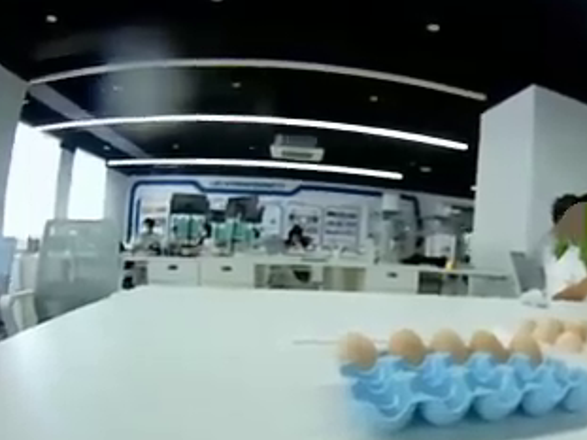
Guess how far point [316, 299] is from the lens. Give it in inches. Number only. 39.7
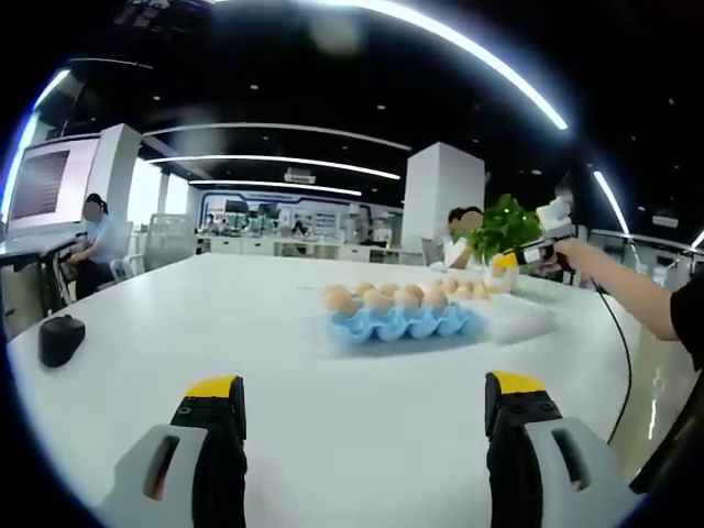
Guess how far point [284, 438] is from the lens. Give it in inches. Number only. 4.8
